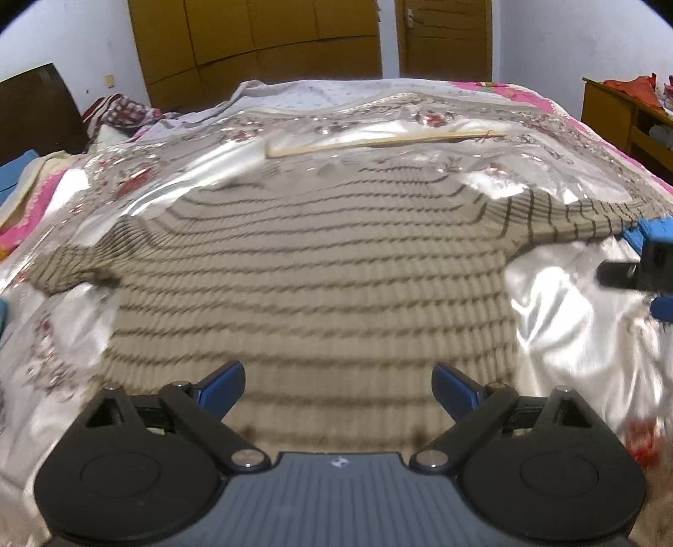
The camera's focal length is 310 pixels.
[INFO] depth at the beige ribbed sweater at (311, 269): 28.3 cm
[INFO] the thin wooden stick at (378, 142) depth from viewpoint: 51.8 cm
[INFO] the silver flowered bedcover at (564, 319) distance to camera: 22.0 cm
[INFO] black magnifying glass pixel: Not in this picture
